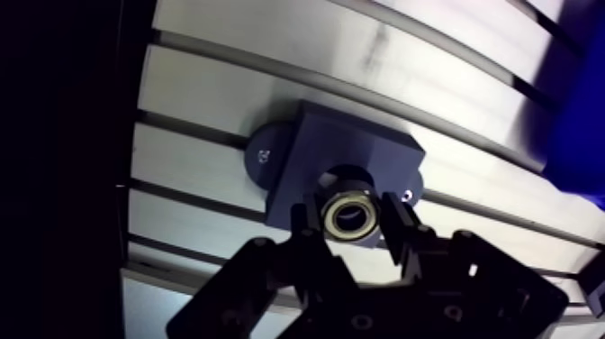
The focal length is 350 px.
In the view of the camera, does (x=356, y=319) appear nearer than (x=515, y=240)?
Yes

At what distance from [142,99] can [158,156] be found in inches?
1.53

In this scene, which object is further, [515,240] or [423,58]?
[515,240]

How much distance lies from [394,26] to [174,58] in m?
0.126

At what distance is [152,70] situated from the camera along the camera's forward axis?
182 millimetres

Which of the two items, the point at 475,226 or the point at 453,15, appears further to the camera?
the point at 475,226

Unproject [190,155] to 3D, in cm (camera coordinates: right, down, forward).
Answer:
(-6.2, -1.1, 21.0)

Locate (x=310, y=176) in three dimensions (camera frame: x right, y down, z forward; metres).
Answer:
(0.012, 0.002, 0.192)

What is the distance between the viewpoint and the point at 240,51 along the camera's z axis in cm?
18.7

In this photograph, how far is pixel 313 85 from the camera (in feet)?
0.649

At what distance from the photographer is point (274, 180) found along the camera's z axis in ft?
0.678

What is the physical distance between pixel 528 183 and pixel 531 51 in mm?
109

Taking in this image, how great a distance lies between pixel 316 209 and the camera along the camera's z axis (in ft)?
0.519

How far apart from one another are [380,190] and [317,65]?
8.0 centimetres

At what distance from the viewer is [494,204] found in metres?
0.240

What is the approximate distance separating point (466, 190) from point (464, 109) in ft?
0.214

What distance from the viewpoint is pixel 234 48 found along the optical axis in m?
0.186

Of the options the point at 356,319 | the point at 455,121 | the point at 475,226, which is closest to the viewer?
the point at 356,319

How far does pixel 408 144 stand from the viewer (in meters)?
0.190

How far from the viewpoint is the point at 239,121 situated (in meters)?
0.201

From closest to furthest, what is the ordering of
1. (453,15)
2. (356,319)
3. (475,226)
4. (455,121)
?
1. (356,319)
2. (453,15)
3. (455,121)
4. (475,226)

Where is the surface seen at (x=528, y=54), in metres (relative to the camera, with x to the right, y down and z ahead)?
(0.161, -0.080, 0.181)

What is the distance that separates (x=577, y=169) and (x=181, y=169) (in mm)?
271
